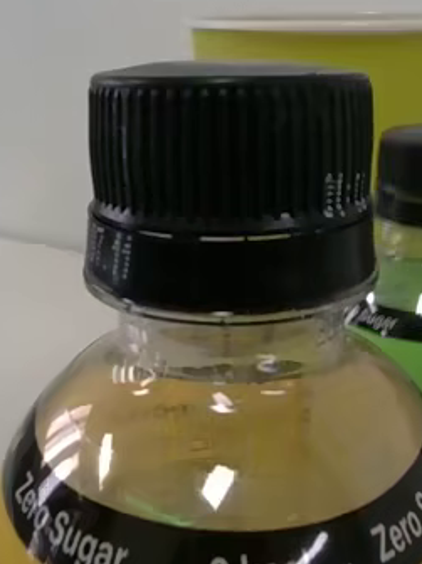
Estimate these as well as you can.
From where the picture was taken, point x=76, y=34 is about 22 inches away.
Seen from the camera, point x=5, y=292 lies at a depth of 24 inches.
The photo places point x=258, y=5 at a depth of 19 inches.
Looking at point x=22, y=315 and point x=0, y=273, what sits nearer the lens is point x=22, y=315.
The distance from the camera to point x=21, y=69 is 24 inches.
